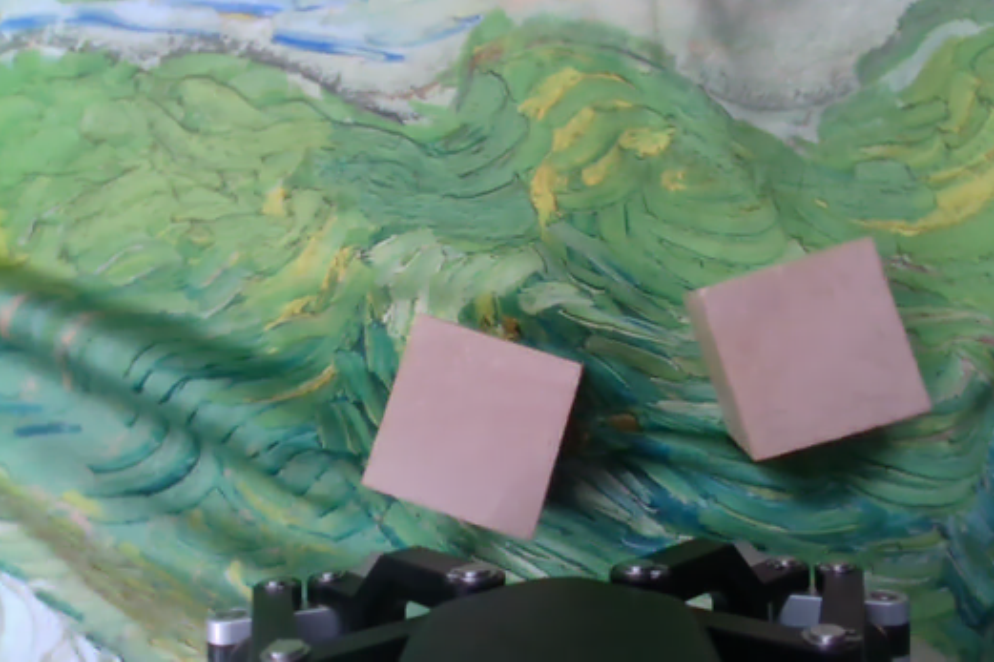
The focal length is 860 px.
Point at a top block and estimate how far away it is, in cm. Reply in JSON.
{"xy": [798, 325], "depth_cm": 26.9}
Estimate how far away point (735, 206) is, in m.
0.325
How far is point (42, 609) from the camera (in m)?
0.334
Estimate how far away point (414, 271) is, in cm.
32.9
